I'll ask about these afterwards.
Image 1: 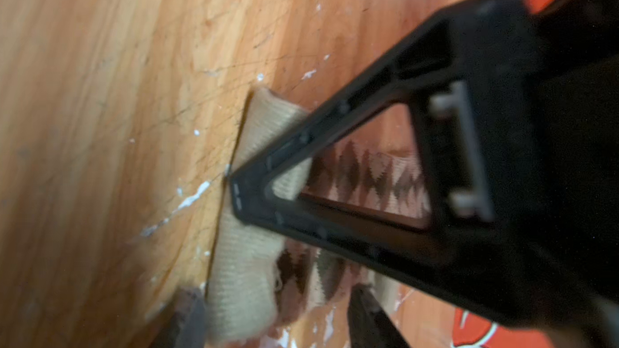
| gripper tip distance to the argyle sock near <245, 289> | 1.5 centimetres. |
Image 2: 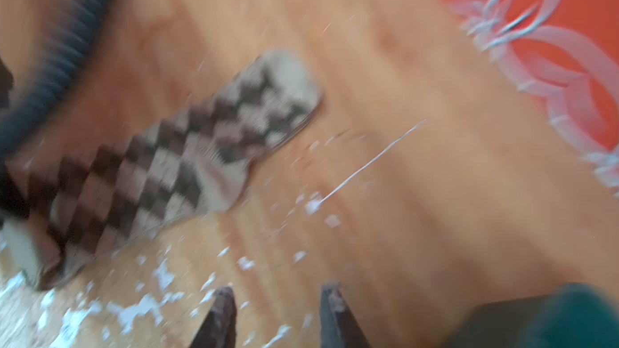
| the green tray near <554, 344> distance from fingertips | 26.8 centimetres. |
